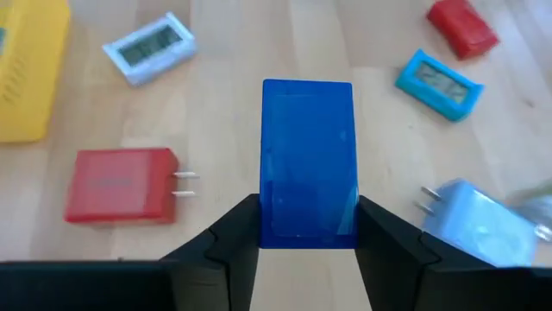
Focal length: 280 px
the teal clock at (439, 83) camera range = 23.1 cm
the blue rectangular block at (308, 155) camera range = 9.9 cm
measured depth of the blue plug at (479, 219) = 17.6 cm
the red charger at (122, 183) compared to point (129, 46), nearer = The red charger at (122, 183)
